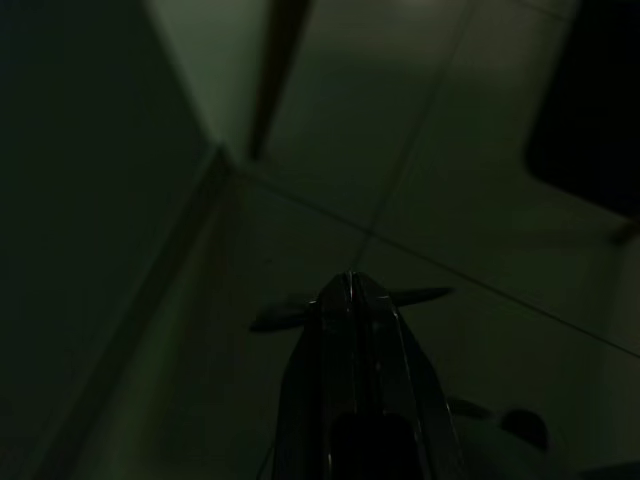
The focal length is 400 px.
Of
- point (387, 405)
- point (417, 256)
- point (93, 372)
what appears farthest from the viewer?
point (417, 256)

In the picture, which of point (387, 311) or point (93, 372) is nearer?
point (387, 311)

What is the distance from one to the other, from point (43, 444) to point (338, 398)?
0.616m

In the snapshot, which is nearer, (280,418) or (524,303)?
(280,418)

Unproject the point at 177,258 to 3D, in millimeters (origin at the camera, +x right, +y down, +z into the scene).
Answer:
(-243, 32, 667)

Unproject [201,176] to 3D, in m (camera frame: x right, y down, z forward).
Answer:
(-0.200, -0.105, 0.659)

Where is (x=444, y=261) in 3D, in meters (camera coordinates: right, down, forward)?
(0.217, 0.039, 0.696)

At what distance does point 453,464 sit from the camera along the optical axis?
0.212 ft

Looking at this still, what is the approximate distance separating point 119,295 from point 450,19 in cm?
84.1

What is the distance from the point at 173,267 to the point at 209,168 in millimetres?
178

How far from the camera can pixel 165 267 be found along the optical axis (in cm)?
64.2

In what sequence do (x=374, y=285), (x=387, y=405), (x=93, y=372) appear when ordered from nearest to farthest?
(x=387, y=405) → (x=374, y=285) → (x=93, y=372)

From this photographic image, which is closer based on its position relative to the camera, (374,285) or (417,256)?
(374,285)

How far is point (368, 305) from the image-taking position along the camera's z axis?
88 millimetres

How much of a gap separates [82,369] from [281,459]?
58.1 centimetres

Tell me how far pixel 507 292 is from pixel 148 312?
60.6 cm

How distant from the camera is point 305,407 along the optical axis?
0.068m

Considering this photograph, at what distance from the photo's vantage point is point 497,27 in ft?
2.746

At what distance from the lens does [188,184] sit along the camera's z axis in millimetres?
638

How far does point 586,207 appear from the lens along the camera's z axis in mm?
767

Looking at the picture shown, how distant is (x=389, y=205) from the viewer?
0.731 metres

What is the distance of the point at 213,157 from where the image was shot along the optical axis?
2.183ft

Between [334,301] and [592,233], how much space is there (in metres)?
0.840
